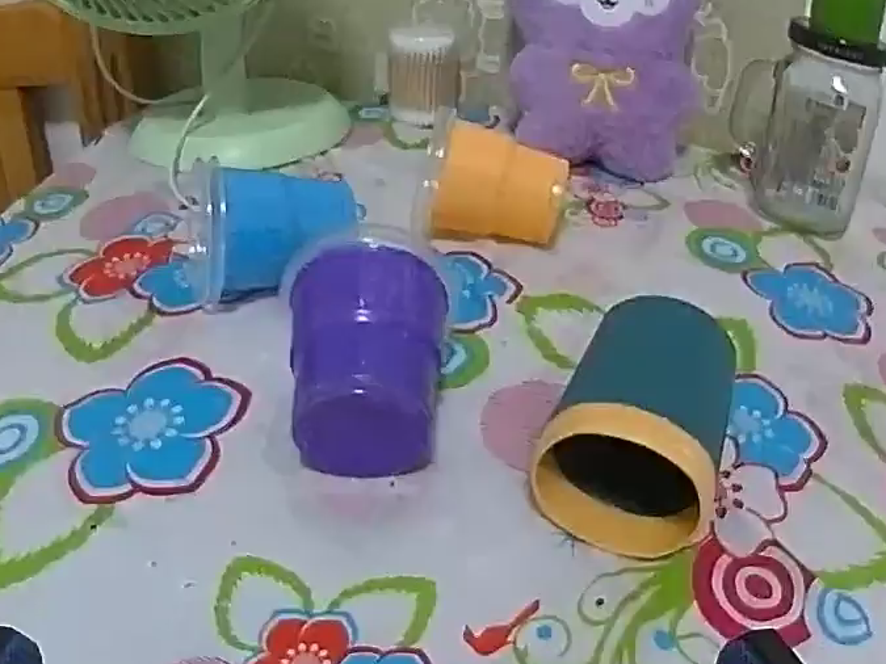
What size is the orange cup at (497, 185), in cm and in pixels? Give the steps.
Real span ≈ 8.0 cm
Opposite edges: (426, 170), (565, 200)
Apparent span = sqrt((565 - 426)^2 + (200 - 170)^2) = 142 px
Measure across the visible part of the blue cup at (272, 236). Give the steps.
Real span ≈ 6.1 cm
Opposite edges: (271, 171), (273, 289)
Apparent span = sqrt((273 - 271)^2 + (289 - 171)^2) = 118 px
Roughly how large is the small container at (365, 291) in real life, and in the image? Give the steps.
Real span ≈ 10.1 cm
Opposite edges: (363, 226), (376, 475)
Apparent span = sqrt((376 - 363)^2 + (475 - 226)^2) = 249 px
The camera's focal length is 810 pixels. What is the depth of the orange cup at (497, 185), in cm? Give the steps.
Depth = focal length * real span / apparent span = 810 * 8.0 / 142 = 45.6 cm
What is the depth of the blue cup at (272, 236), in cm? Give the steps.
Depth = focal length * real span / apparent span = 810 * 6.1 / 118 = 41.9 cm
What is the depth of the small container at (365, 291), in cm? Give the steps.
Depth = focal length * real span / apparent span = 810 * 10.1 / 249 = 32.9 cm
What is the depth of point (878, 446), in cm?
33.4
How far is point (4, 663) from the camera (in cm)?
9.6
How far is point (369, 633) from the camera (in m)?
0.268
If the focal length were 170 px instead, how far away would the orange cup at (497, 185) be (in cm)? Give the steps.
Depth = focal length * real span / apparent span = 170 * 8.0 / 142 = 9.6 cm
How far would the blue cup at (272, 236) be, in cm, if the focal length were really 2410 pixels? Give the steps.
Depth = focal length * real span / apparent span = 2410 * 6.1 / 118 = 124.6 cm
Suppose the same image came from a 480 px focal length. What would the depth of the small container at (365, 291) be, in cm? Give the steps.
Depth = focal length * real span / apparent span = 480 * 10.1 / 249 = 19.5 cm
